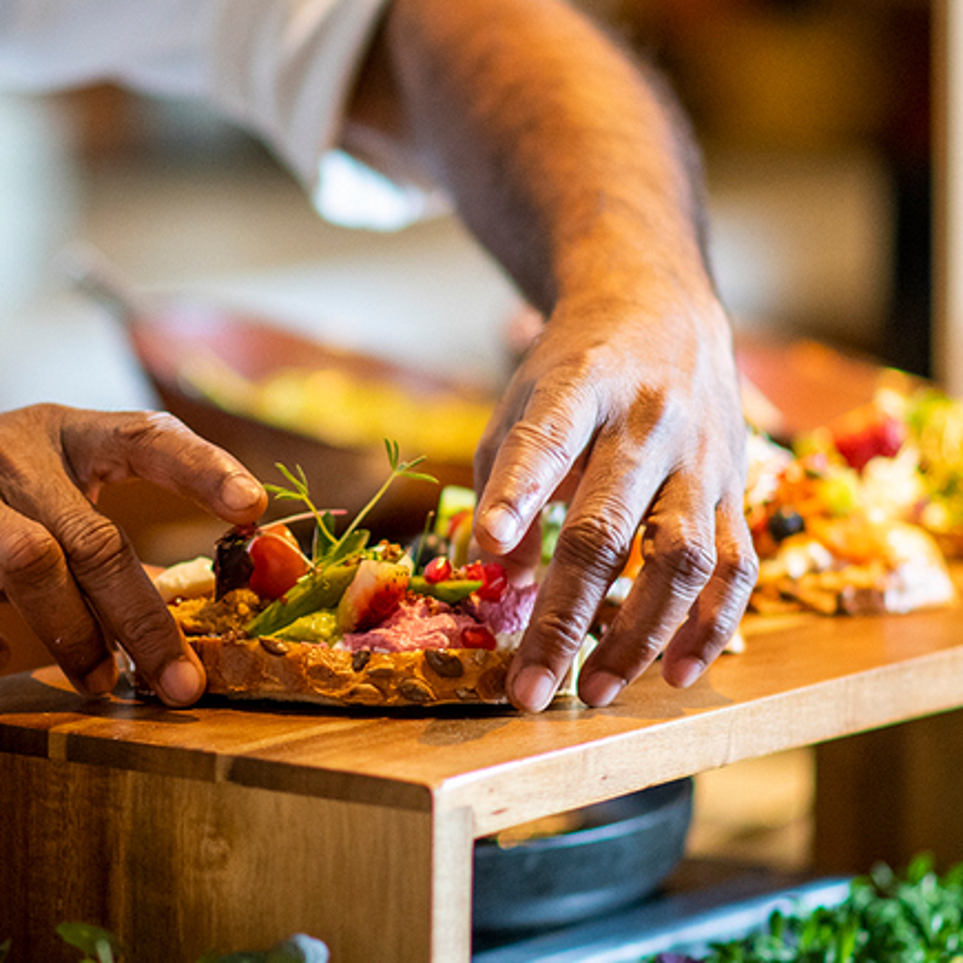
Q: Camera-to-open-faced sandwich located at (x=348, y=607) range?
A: Around 135 centimetres.
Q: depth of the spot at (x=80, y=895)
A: Around 130 centimetres.
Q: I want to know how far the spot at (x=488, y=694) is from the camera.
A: Around 133 centimetres.
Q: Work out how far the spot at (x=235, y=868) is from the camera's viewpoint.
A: Around 127 centimetres.
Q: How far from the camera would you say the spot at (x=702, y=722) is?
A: Around 132 centimetres.
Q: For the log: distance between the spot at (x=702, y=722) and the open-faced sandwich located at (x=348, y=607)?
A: Around 13 centimetres.
